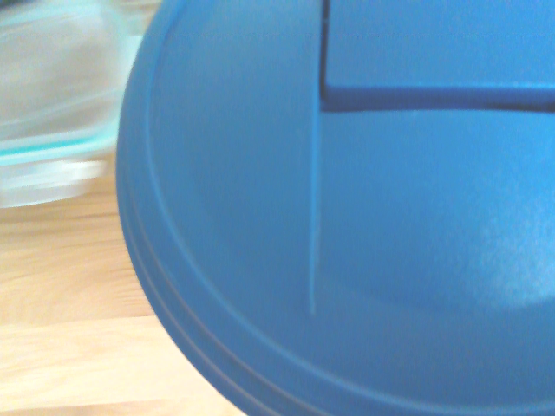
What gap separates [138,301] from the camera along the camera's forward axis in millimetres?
333

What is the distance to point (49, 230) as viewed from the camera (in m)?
0.351

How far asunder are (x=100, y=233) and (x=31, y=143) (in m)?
0.074

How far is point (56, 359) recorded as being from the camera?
31.6cm

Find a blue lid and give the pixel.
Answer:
(347, 217)

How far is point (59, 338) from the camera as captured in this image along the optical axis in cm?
32.1

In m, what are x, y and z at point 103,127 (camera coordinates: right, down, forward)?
(-0.107, -0.046, 0.324)

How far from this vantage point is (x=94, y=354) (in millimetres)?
318

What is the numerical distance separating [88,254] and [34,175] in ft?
0.201

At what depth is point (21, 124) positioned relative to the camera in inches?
12.70

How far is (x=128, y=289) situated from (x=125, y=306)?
0.44 inches

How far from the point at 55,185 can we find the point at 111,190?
4.6cm

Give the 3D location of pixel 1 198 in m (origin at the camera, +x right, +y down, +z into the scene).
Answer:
(-0.162, -0.002, 0.311)

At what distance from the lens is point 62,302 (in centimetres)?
33.1

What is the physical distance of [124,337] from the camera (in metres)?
0.323
